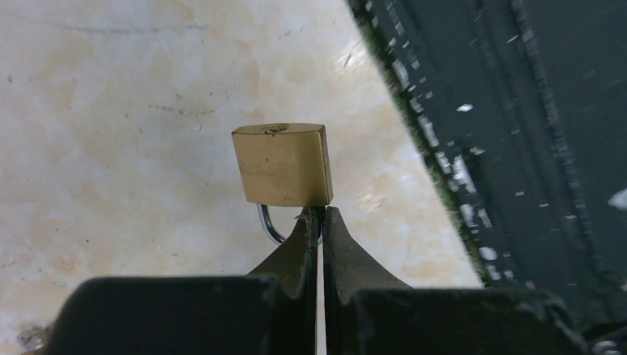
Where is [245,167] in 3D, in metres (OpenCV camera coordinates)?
(-0.027, -0.004, 0.141)

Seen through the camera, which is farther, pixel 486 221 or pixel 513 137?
pixel 486 221

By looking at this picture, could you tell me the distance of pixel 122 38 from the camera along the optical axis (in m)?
0.16

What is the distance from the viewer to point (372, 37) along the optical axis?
6.60 inches

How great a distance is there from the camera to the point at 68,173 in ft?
0.61

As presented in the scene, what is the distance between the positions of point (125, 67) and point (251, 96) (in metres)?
0.06

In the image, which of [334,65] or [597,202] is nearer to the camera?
[334,65]

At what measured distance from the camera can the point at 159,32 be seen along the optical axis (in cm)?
16.3

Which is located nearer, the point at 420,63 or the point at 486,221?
the point at 420,63

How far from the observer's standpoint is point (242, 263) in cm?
21.1

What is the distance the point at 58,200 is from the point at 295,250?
0.537 feet

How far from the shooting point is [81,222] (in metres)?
0.20

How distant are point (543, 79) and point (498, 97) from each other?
23 mm

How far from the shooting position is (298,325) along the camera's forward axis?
51mm

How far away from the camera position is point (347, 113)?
181mm

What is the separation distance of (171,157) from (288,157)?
0.276ft

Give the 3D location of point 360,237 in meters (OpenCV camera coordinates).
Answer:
(0.028, 0.036, 0.208)

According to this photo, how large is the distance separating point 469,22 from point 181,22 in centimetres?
13.7

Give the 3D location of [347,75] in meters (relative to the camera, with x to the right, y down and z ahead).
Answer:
(0.017, -0.051, 0.174)

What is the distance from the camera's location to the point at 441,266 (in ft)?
0.72

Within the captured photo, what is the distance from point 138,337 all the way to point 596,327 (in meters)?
0.31
